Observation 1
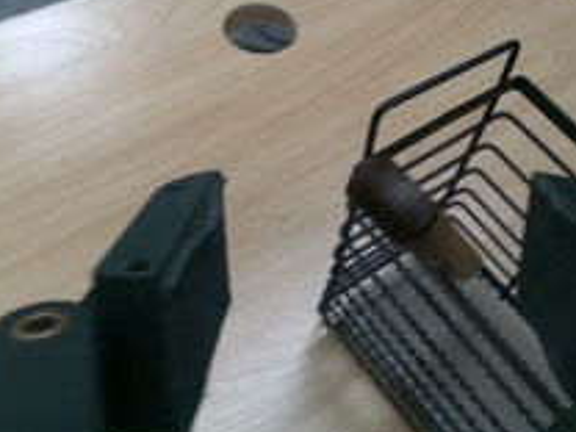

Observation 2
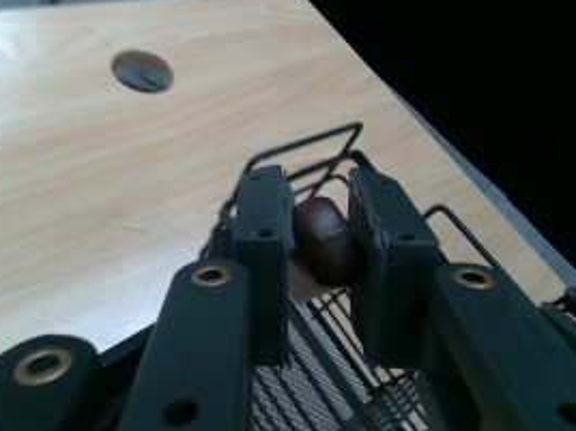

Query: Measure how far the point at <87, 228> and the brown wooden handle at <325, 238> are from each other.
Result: It's about 0.229 m.
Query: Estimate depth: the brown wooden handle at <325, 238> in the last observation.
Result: I'd estimate 0.099 m.
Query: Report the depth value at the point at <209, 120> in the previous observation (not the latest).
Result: That's 0.364 m.
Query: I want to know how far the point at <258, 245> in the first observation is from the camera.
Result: The depth is 0.320 m.
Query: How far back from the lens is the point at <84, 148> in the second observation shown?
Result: It's about 0.318 m away.
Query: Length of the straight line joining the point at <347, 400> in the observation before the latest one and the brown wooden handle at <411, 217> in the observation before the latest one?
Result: Around 0.134 m, point to point.
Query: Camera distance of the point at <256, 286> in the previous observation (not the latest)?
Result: The depth is 0.307 m.
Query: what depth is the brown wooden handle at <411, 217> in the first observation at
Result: 0.174 m or so.
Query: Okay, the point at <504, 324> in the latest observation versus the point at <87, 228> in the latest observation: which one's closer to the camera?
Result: The closer one is the point at <504, 324> in the latest observation.
